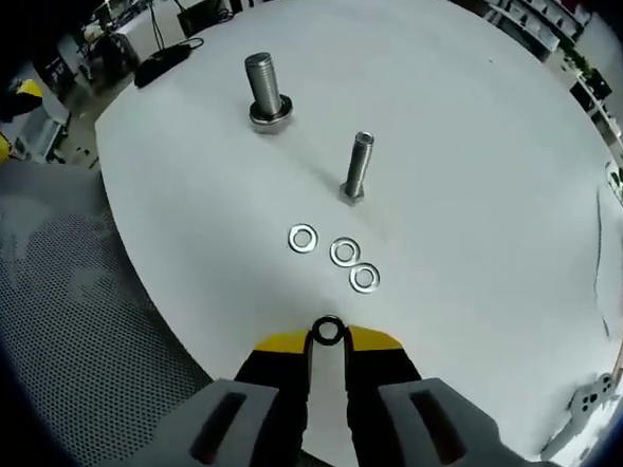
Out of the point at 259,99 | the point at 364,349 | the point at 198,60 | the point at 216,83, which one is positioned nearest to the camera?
the point at 364,349

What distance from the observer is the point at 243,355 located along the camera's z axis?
5.03 inches

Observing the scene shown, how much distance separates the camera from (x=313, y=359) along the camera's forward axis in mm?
125

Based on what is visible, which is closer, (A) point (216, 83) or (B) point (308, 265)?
(B) point (308, 265)

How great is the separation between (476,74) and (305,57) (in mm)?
250

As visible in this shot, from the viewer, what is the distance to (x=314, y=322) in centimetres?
12.7

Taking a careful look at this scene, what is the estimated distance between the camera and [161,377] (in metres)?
0.119

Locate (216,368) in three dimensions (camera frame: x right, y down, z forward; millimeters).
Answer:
(-67, 94, 125)

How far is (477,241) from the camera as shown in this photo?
0.137 m

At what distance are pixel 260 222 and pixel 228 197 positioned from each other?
0.034 meters

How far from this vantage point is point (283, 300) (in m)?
0.136

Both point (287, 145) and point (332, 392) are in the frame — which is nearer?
point (332, 392)

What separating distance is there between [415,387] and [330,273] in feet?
0.300

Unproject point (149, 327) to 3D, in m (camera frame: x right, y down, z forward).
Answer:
(-0.139, 0.080, 0.141)

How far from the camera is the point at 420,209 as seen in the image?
0.479 ft

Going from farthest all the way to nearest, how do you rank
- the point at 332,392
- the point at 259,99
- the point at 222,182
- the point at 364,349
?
1. the point at 222,182
2. the point at 259,99
3. the point at 332,392
4. the point at 364,349

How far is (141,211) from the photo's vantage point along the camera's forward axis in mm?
161

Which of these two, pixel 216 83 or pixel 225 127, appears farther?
pixel 216 83

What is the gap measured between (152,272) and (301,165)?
147 millimetres

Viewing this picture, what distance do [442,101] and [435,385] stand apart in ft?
0.804

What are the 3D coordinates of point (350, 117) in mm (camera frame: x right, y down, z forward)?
(33, -99, 171)

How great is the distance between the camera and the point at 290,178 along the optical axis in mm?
158
